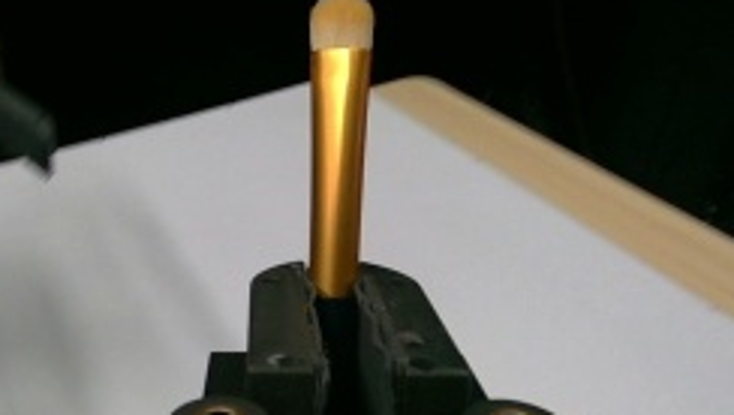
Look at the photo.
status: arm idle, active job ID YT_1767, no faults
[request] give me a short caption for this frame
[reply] Brush held upright in gripper jaws
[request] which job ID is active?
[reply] YT_1767
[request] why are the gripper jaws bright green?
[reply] They aren't, they're dark grey or black.
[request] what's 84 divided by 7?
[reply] 12
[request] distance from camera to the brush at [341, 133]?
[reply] The brush at [341, 133] is at a depth of 3 inches.
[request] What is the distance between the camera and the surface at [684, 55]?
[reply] The camera depth at the surface at [684, 55] is 52 inches.
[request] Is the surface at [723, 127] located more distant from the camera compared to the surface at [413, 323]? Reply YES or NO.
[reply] YES
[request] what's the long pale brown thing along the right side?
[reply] It's the light wooden edge of the white board or tabletop.
